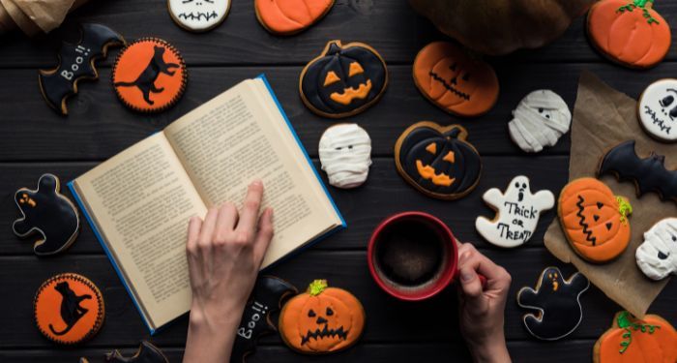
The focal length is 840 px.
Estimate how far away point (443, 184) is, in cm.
91.6
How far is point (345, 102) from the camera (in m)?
0.92
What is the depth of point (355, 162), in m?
0.91
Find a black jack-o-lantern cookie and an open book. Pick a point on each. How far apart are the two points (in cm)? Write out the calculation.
Black jack-o-lantern cookie: pixel (343, 79), depth ≈ 91.6 cm
Open book: pixel (198, 183), depth ≈ 90.8 cm
Offset across the image ≈ 19.4 cm
Depth offset = 91.6 - 90.8 = 0.8 cm
Total distance = √(offset across the image² + depth offset²) = √(19.4² + 0.8²) = 19.4 cm
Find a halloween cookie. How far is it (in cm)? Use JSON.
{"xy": [76, 64], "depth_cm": 92.0}
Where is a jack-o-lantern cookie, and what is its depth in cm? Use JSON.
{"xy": [455, 79], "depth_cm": 91.9}
